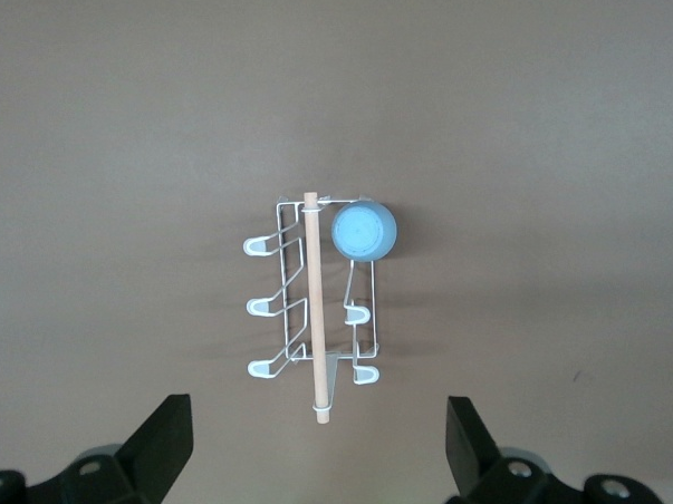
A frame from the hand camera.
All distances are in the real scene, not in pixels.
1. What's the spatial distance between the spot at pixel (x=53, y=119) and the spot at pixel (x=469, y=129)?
58.3 cm
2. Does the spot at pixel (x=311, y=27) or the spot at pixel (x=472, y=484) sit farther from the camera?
The spot at pixel (x=311, y=27) is the more distant one.
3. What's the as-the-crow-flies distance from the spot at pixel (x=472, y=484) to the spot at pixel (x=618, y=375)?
Close to 64.4 cm.
